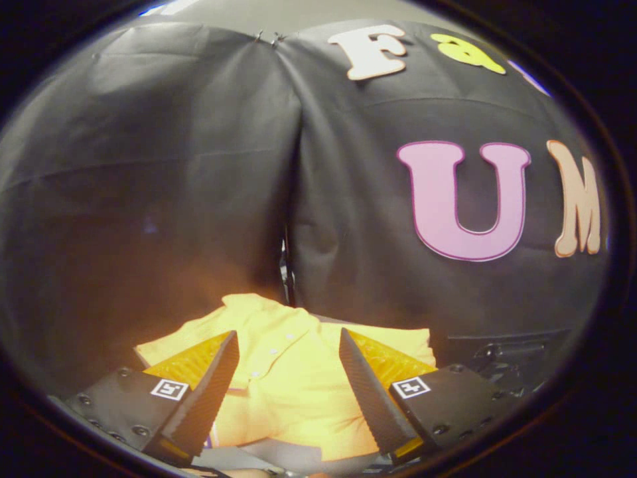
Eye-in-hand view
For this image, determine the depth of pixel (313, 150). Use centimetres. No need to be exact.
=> ~51 cm
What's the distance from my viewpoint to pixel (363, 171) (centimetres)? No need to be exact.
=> ~51 cm
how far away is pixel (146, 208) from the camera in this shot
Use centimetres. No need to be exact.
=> ~31 cm
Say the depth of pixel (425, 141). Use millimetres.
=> ~404 mm
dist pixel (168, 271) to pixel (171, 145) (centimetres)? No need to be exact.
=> ~30 cm
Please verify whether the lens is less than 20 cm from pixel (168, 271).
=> No
